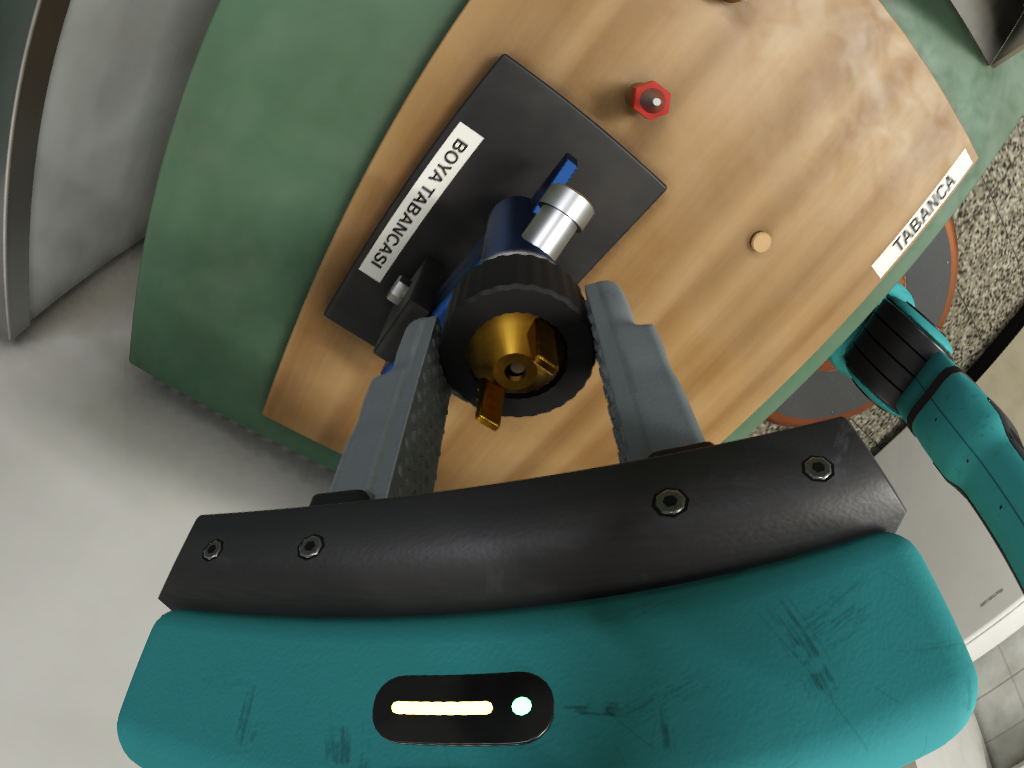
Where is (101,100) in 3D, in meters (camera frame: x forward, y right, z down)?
(0.283, -0.370, -0.255)

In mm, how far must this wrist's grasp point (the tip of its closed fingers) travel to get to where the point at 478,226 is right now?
146

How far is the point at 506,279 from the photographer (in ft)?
0.427

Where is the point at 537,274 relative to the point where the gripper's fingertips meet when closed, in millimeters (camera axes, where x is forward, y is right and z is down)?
(-18, 6, -13)

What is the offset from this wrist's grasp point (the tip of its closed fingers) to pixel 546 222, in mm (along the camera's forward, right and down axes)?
(24, 11, -42)

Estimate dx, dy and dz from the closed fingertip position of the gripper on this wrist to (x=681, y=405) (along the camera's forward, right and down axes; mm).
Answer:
(-61, 31, 22)

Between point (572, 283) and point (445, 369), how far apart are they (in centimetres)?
4.5

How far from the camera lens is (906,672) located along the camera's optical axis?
0.031 m

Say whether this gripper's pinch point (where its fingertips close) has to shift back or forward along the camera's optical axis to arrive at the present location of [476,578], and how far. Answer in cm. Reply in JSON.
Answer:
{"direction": "back", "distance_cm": 9.6}

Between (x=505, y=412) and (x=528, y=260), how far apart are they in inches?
1.82

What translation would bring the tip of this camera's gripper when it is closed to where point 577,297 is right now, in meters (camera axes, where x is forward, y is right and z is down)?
(-0.014, 0.017, -0.007)

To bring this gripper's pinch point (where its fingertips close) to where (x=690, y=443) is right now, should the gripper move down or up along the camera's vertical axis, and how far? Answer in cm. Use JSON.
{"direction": "down", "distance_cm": 2.8}

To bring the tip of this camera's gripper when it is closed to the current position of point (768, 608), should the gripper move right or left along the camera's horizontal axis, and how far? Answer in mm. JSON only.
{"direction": "right", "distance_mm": 25}

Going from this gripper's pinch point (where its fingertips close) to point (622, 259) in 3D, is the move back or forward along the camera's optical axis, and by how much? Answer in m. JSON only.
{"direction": "forward", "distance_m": 0.148}

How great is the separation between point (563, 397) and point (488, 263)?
1.80 inches

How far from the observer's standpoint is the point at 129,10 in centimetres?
24.0

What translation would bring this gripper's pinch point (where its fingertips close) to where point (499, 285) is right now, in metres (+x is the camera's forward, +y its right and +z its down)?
(-0.025, -0.005, -0.008)

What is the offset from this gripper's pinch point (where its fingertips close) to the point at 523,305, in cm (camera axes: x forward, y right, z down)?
(-2.2, 0.2, -0.3)

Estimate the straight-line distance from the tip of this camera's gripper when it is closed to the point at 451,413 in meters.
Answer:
0.231

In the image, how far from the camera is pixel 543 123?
0.241 meters
